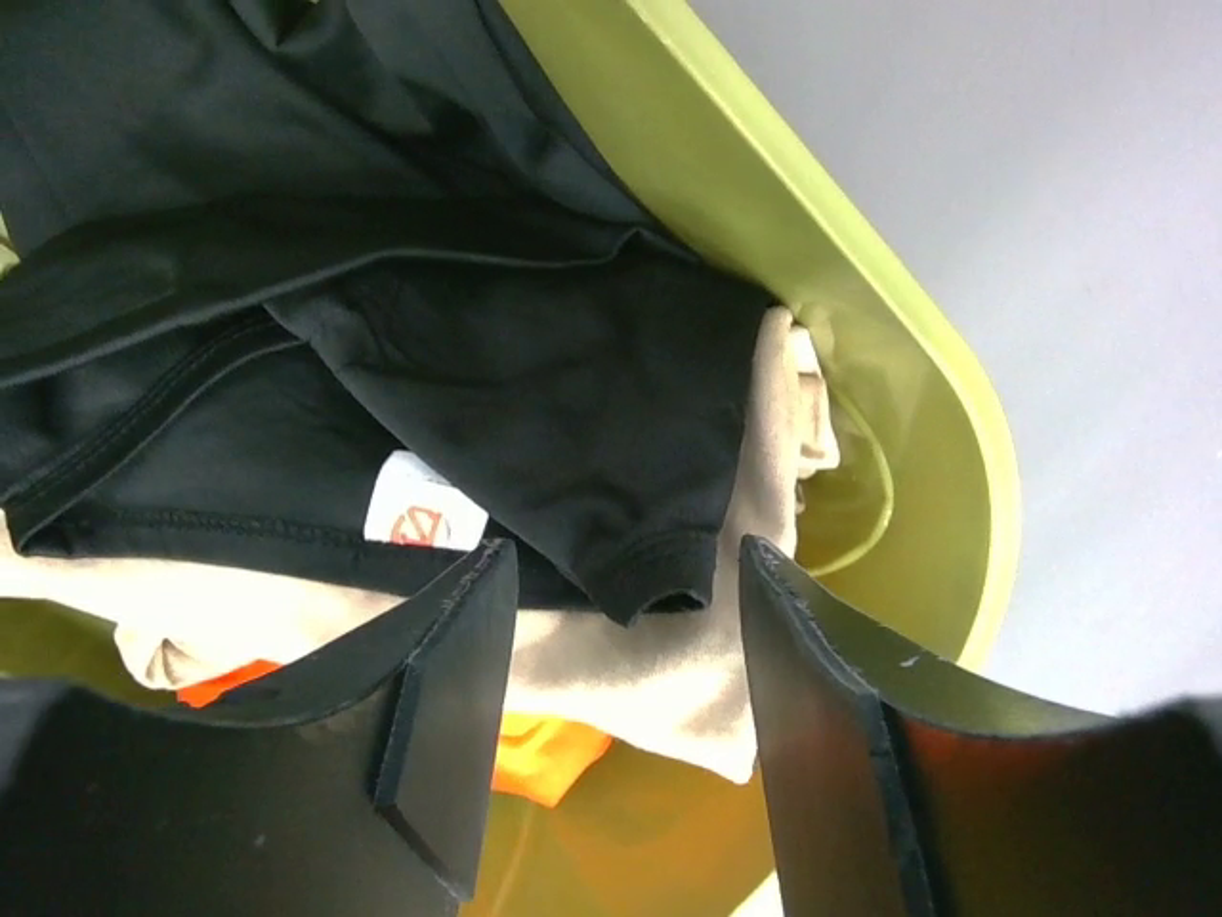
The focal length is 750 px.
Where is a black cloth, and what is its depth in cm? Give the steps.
Position in the image: (325, 253)
Edges: (30, 252), (755, 336)
Apparent size = sqrt((755 - 30)**2 + (336 - 252)**2) = 730 px
True size ~ 21.3 cm
Distance from the camera = focal length * true size / apparent size = 750 * 21.3 / 730 = 21.9 cm
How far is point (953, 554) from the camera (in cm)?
18.5
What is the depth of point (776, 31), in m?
0.289
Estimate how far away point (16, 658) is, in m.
0.242
